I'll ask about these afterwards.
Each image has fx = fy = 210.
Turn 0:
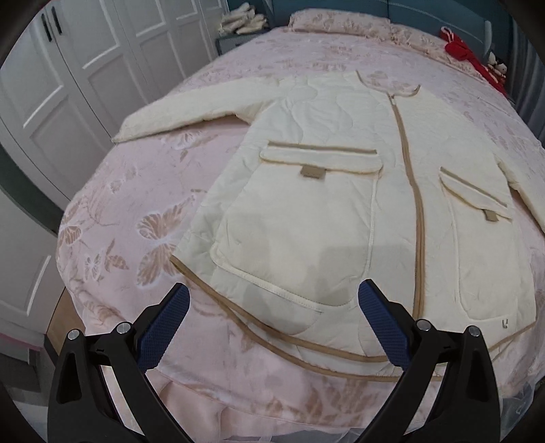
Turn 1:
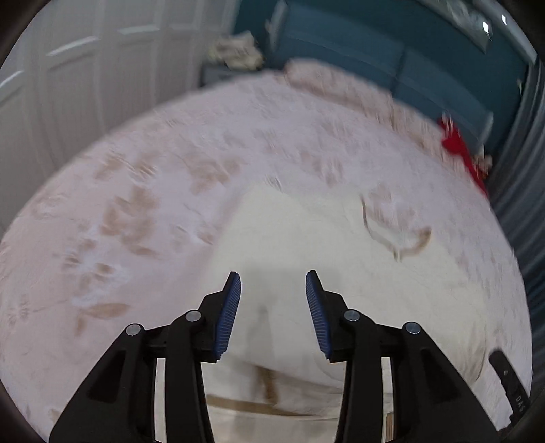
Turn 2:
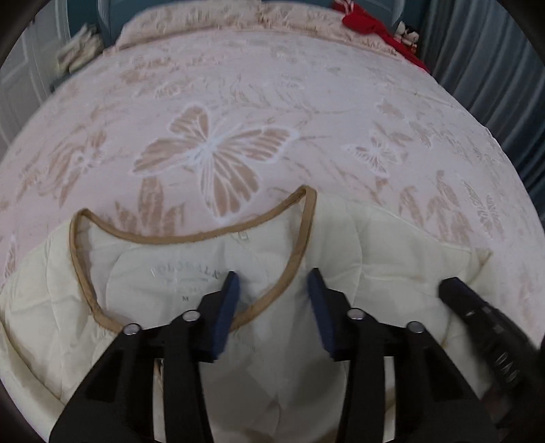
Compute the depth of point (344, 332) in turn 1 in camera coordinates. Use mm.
68 millimetres
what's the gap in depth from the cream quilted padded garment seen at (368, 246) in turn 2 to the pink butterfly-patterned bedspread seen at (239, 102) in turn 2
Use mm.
95 millimetres
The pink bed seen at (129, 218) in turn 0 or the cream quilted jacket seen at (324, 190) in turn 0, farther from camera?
the pink bed
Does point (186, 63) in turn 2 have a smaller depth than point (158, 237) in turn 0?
no
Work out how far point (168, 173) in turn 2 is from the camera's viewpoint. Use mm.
159 millimetres
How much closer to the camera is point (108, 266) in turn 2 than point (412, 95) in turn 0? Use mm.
246 millimetres
